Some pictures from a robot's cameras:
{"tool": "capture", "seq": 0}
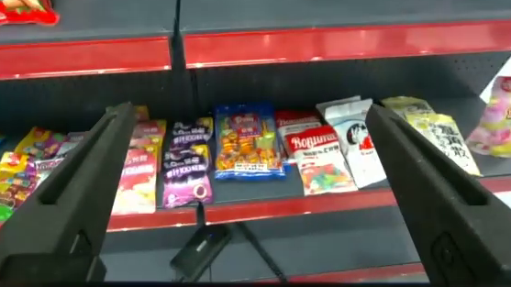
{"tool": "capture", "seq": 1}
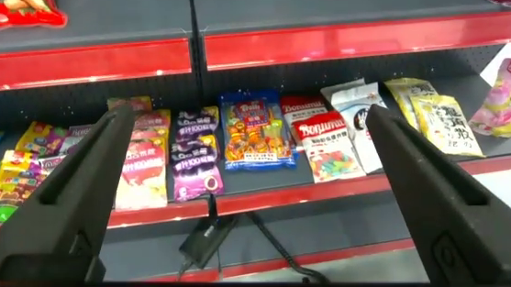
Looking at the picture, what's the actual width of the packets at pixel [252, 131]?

Something like 14.8 cm.

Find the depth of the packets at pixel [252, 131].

Estimated at 72.0 cm.

